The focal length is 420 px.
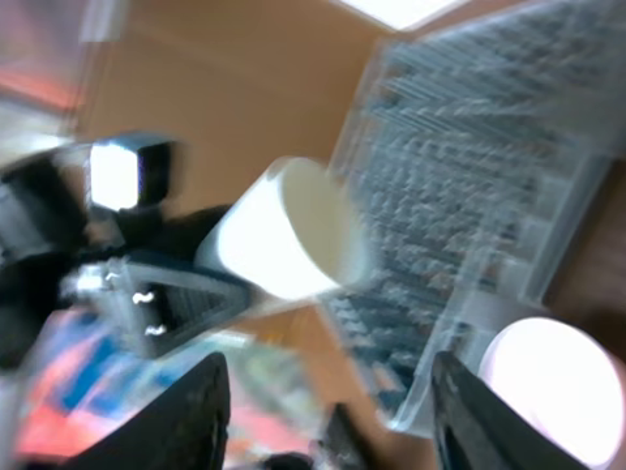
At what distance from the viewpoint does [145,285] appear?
0.243 m

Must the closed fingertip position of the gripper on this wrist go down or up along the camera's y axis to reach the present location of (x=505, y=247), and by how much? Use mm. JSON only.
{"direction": "up", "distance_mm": 23}

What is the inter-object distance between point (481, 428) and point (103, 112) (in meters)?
1.007

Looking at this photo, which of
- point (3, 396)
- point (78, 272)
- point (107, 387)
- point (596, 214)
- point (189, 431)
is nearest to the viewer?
point (189, 431)

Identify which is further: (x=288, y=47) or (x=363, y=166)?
(x=288, y=47)

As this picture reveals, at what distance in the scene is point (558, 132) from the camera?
0.351m

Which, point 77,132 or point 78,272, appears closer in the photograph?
point 78,272

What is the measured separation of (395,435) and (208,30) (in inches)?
33.52

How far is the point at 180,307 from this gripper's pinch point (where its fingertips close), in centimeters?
17.0

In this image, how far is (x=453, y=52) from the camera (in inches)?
20.86

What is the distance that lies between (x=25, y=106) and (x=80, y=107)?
0.355ft

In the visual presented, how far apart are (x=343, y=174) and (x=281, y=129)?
0.727 ft

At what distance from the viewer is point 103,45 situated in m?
0.875

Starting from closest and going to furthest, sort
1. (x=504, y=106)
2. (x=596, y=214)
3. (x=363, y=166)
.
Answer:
(x=596, y=214) → (x=504, y=106) → (x=363, y=166)

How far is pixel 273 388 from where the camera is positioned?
1129 millimetres

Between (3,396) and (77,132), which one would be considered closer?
(3,396)

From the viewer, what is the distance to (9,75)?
0.865m

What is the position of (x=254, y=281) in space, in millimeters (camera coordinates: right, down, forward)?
(-31, 25, 231)

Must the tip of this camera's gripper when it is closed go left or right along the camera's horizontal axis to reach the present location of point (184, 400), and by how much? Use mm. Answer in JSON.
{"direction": "left", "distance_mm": 25}

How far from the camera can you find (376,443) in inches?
23.64

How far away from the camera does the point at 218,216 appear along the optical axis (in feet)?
1.015

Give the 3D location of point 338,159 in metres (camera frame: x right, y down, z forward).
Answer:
(0.050, -0.145, 0.822)

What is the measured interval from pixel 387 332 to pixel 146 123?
683 millimetres

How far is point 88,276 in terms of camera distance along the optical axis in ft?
0.926

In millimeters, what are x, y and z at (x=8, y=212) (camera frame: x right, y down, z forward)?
(-205, -15, 288)

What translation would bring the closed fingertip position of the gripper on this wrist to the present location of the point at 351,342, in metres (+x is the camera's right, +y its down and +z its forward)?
(0.051, 0.113, 0.483)

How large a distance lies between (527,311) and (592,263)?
0.230 feet
